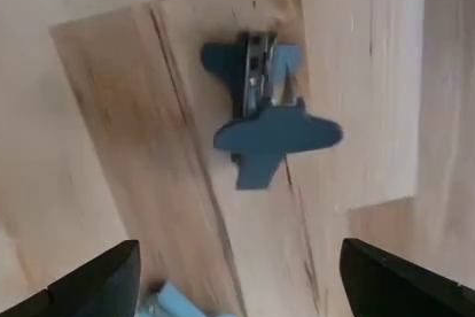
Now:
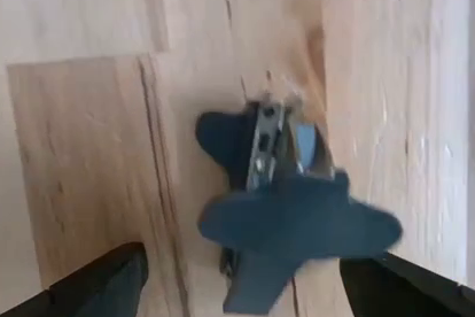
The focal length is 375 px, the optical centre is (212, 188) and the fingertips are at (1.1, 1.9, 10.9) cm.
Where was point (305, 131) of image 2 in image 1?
[286, 49]
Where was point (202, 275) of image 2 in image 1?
[217, 154]
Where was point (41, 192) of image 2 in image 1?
[96, 122]
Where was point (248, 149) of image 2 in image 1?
[243, 70]
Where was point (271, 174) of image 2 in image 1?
[262, 87]
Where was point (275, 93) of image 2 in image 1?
[261, 20]
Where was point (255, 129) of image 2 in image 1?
[246, 54]
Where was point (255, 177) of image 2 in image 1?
[250, 91]
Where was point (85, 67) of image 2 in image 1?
[108, 19]
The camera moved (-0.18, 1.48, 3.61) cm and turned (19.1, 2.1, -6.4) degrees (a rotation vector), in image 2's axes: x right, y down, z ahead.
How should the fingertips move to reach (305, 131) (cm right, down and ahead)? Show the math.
In image 1: (286, 49)
Lens distortion: small
Corrected for the turn = (286, 49) rotated by (-19.1, -2.1, 6.4) degrees = (275, 188)
Disparity in y = 188 − 131 = 57 px
Pixels from centre = 188 − 188 = 0 px
Depth = (focal length × move down − pixels from centre × move ahead) ÷ disparity = (375 × 1.48 − 0 × 3.61) ÷ 57 = (555 − 0) ÷ 57 = 555 ÷ 57 = 9.7 cm
Right of the camera = (x − centre x) × depth ÷ focal length = (305 − 212) × 9.7 ÷ 375 = 2.4 cm
Down from the camera = (y − centre y) × depth ÷ focal length = (131 − 188) × 9.7 ÷ 375 = -1.5 cm
Offset = (right, down, depth) − fingertips = (2.4, -1.5, 9.7) − (1.1, 1.9, 10.9) = (1.3, -3.4, -1.2) cm
Between the fingers? no
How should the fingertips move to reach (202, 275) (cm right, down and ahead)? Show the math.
In image 1: (217, 154)
Lens distortion: small
Corrected for the turn = (217, 154) rotated by (-19.1, -2.1, 6.4) degrees = (200, 281)
Disparity in y = 281 − 275 = 6 px, too small to triangulate
Estimated depth ≈ 10.6 cm
Right of the camera = (x − centre x) × depth ÷ focal length = (202 − 212) × 10.6 ÷ 375 = -0.3 cm
Down from the camera = (y − centre y) × depth ÷ focal length = (275 − 188) × 10.6 ÷ 375 = 2.5 cm
Offset = (right, down, depth) − fingertips = (-0.3, 2.5, 10.6) − (1.1, 1.9, 10.9) = (-1.4, 0.6, -0.3) cm
Between the fingers? yes
